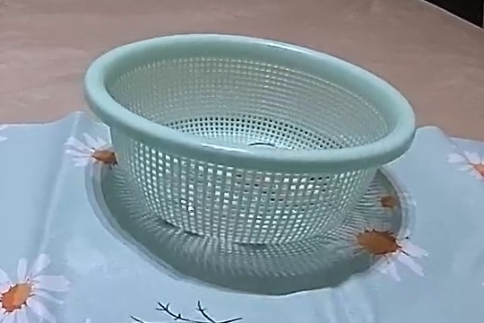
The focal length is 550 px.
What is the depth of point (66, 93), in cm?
49.2
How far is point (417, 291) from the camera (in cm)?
30.1
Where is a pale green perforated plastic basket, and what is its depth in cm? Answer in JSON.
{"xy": [226, 165], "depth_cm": 25.9}
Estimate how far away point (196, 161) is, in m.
0.264
